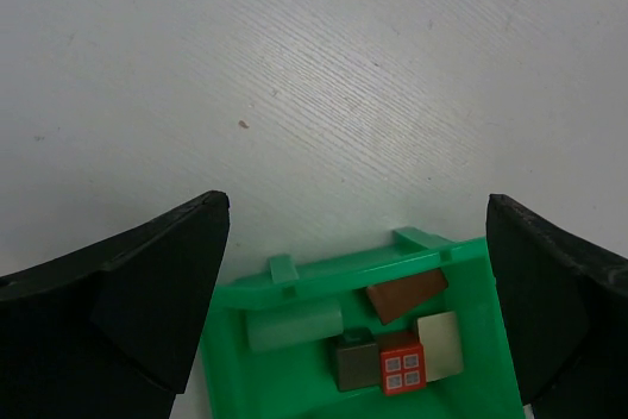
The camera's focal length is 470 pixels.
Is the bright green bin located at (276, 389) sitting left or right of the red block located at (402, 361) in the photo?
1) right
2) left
2) left
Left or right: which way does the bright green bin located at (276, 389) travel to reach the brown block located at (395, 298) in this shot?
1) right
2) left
1) right
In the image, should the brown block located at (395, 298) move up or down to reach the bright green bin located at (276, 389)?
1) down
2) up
1) down
